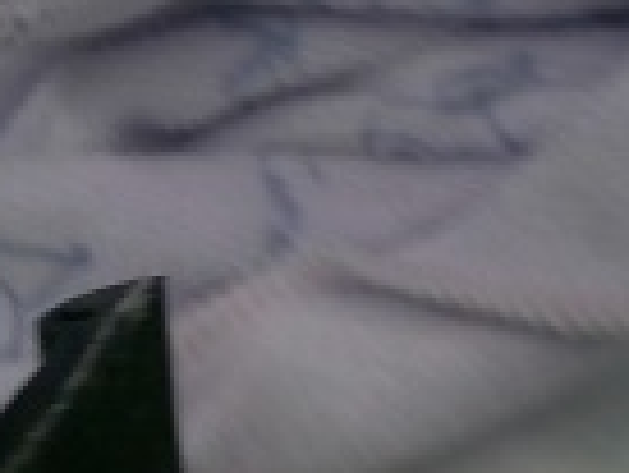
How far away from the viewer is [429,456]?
0.397ft

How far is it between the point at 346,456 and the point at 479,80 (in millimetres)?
47

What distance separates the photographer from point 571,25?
116 millimetres

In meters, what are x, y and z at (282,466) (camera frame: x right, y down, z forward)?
(-0.003, 0.025, 0.109)

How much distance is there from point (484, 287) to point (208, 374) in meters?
0.030

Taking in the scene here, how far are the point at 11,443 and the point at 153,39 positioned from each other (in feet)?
0.225

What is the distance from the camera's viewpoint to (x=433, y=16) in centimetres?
11.7

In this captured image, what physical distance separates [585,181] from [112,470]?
5.5cm

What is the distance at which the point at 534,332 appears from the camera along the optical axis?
106 mm

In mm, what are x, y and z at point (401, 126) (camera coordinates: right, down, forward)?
(11, -13, 121)

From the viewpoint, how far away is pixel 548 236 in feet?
0.342

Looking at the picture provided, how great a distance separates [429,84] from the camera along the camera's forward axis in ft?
0.394

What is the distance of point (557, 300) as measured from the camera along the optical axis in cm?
10.4

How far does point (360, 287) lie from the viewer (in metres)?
0.105

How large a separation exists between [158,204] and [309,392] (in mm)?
26

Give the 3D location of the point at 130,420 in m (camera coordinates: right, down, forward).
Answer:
(-0.015, 0.016, 0.085)

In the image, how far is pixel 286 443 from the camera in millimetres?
109

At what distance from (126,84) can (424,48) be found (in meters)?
0.037
